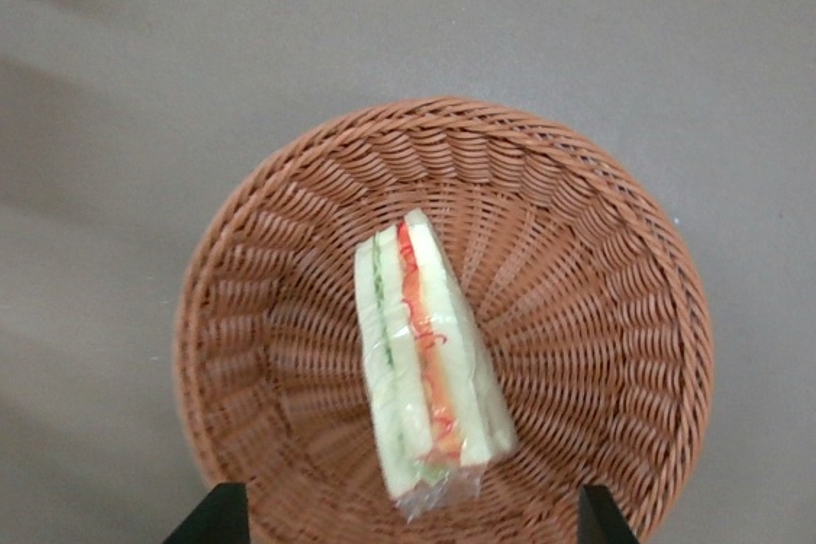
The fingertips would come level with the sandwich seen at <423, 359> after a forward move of 4 in.
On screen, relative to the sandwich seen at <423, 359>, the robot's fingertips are lower.
